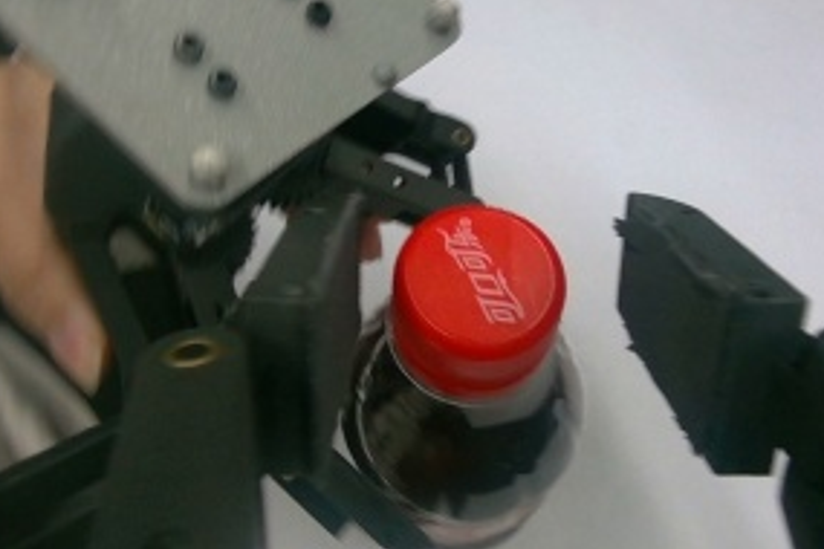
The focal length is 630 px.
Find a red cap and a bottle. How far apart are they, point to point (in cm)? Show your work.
Red cap: pixel (475, 270), depth ~ 11.1 cm
Bottle: pixel (464, 411), depth ~ 12.6 cm
Gap across the image ~ 3.0 cm
Depth gap = 12.6 - 11.1 = 1.5 cm
Total distance = sqrt(gap across the image**2 + depth gap**2) = sqrt(3.0**2 + 1.5**2) = 3.4 cm
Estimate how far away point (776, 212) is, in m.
0.329
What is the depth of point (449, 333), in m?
0.105
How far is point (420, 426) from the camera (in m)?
0.133
